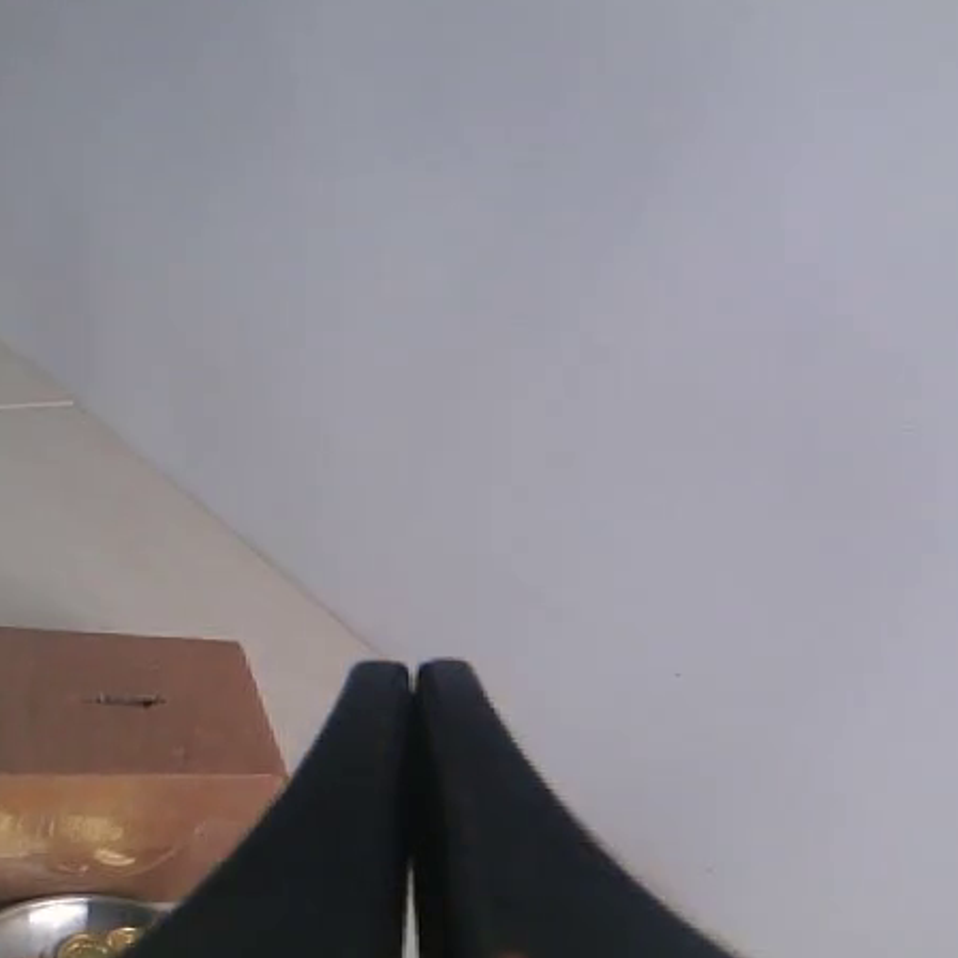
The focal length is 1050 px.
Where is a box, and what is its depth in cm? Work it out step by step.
Pixel: (90, 766)
Edges: (97, 634), (97, 892)
Size in the image = 892 - 634 = 258 px
True size ≈ 15.8 cm
Depth = focal length × true size / size in the image = 1050 × 15.8 / 258 = 64.3 cm
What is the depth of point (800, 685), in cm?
76.3
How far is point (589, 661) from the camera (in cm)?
86.8
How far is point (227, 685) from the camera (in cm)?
71.1
